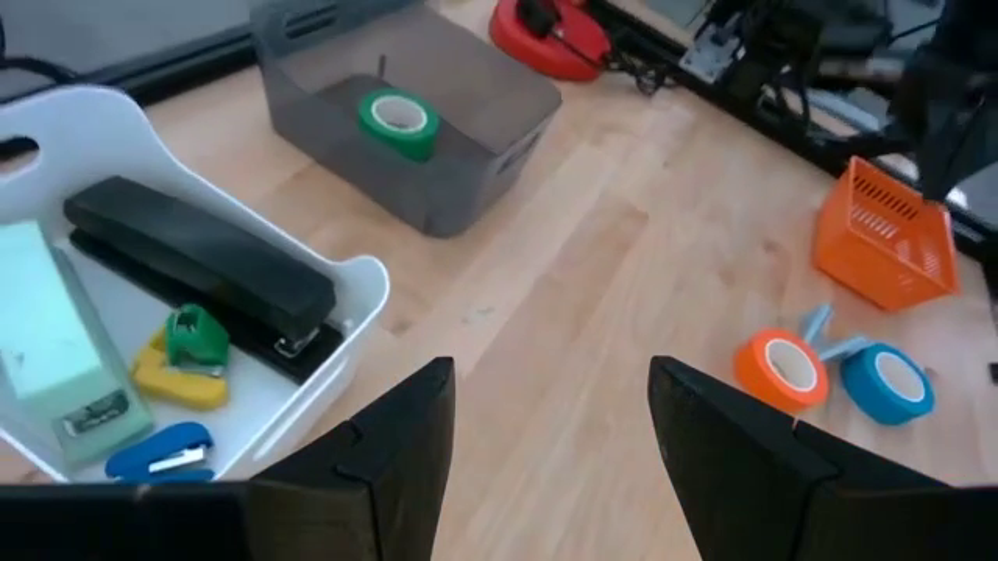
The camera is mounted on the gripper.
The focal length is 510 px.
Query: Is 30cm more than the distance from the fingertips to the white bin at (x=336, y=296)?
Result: Yep
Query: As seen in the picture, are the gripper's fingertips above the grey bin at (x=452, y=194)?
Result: Nope.
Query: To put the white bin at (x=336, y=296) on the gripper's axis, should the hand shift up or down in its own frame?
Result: Shift down.
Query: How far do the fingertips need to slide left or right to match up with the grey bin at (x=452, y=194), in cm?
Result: Maybe 4.4cm to the left.
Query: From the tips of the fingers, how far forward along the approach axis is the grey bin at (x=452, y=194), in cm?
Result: The grey bin at (x=452, y=194): 23.7cm.
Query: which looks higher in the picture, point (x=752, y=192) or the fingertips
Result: In the picture, point (x=752, y=192) appears higher than the fingertips.
